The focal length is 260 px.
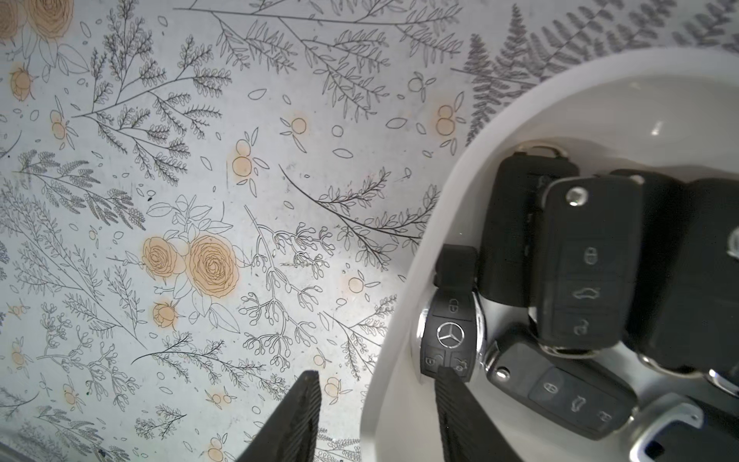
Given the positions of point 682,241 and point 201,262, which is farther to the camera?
point 201,262

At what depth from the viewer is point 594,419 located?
0.121m

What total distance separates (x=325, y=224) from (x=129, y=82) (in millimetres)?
148

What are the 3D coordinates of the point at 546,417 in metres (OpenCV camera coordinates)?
(0.085, 0.085, 0.128)

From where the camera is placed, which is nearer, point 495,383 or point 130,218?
point 495,383

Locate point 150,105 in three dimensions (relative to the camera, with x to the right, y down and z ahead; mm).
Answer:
(-138, -73, 159)

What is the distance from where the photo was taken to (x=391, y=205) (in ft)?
0.465

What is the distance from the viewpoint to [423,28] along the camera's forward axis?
0.404 ft

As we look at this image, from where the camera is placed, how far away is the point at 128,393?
0.672ft

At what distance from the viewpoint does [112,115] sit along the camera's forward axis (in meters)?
0.166

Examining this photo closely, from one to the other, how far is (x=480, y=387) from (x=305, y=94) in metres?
0.179

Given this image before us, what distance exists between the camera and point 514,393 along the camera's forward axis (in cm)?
12.8

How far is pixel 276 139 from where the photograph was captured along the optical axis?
148 mm

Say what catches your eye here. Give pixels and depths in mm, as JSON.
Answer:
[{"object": "car key", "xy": [450, 333], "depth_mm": 129}]

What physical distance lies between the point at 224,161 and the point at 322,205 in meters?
0.066

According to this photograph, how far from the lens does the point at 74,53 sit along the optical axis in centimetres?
16.3

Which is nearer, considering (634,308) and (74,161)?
(634,308)
